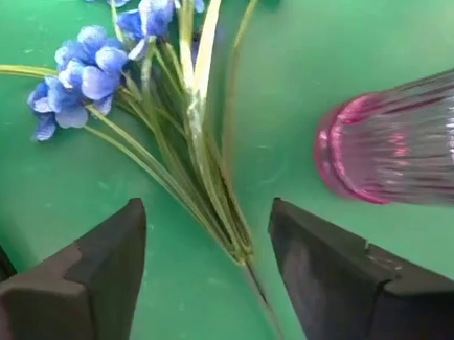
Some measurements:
Input: Which way, left or right, should the robot turn its wrist to bring the ribbed pink vase at (412, 146) to the middle of the picture?
A) right
B) left
Output: A
Input: Which vertical line of a 3x3 composition grid lies farther from the ribbed pink vase at (412, 146): left or right?
A) right
B) left
Output: B
